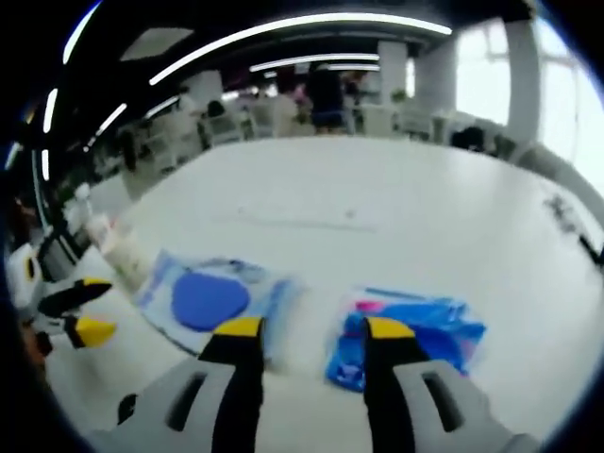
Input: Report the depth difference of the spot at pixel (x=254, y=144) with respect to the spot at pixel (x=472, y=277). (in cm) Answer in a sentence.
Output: The spot at pixel (x=254, y=144) is 59.1cm farther back.
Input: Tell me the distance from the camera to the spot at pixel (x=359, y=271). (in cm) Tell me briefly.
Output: 22.9cm or so.
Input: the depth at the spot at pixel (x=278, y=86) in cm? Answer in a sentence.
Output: The spot at pixel (x=278, y=86) sits about 244.1cm away.
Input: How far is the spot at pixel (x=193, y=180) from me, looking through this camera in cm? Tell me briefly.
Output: Looks like 53.8cm.
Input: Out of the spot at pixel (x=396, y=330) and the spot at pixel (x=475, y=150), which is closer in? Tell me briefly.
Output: The spot at pixel (x=396, y=330), by the look of it.
